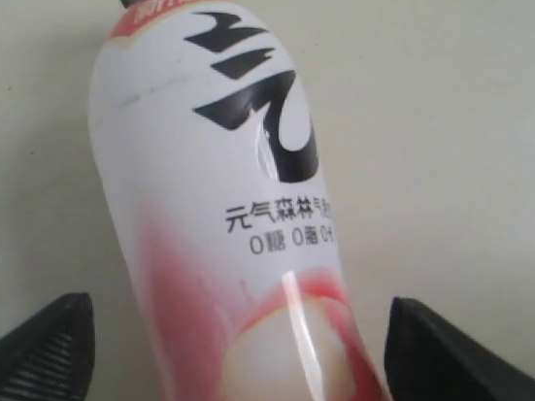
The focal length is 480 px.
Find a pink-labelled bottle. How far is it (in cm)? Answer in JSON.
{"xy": [202, 132], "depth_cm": 11.3}
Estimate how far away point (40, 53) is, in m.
0.196
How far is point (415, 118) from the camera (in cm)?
18.9
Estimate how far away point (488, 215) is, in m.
0.180
